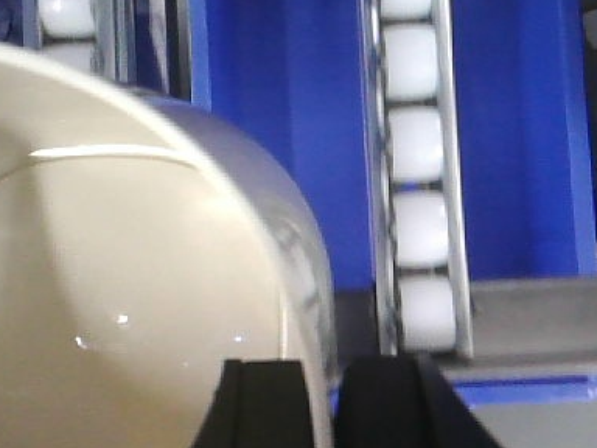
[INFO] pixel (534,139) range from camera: 77 cm
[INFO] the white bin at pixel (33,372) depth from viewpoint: 18 cm
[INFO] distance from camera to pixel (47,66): 12 cm
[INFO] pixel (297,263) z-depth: 13 cm
